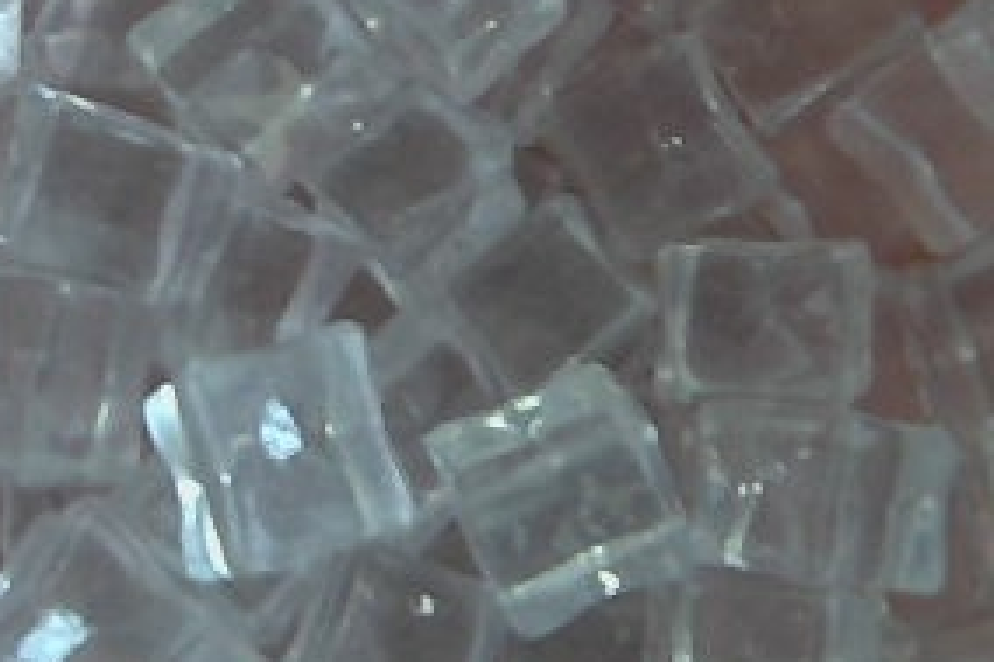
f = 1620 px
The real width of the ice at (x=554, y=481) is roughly 2.7 cm.
